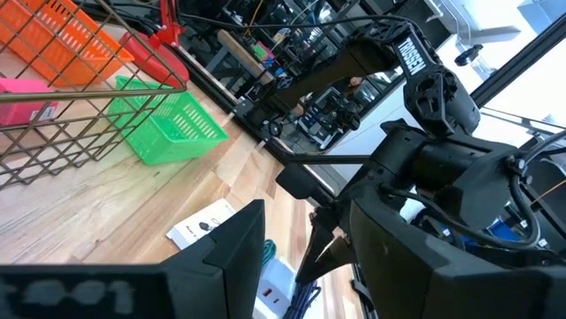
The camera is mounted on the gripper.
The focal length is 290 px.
Compared with the spot now at the image centre, does the pink cube located at x=19, y=113 slip out of the picture later or earlier when the camera turns right?
Answer: Earlier
If x were measured leftward from the right edge, which of the pink cube located at x=19, y=113 and the image centre would have the higher x, the object or the centre?
Answer: The object
